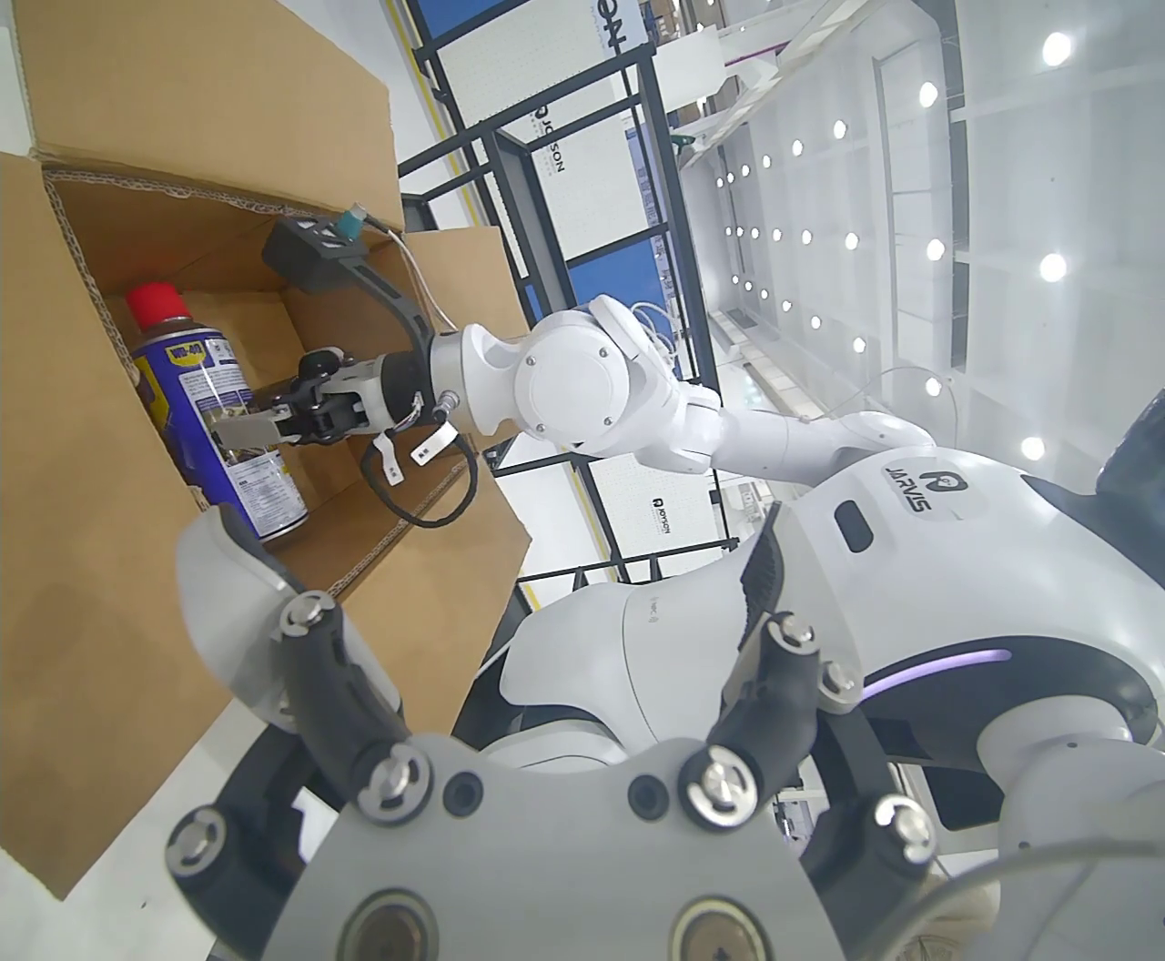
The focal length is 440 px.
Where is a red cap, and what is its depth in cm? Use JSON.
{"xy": [156, 305], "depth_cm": 28.7}
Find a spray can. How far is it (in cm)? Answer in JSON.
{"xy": [192, 379], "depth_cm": 28.9}
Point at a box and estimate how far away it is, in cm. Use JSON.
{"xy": [106, 692], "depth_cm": 12.9}
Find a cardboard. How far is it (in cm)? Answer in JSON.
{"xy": [232, 95], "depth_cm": 22.1}
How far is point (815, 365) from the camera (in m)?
5.475
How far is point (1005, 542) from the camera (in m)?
0.304
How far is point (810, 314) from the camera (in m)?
5.519
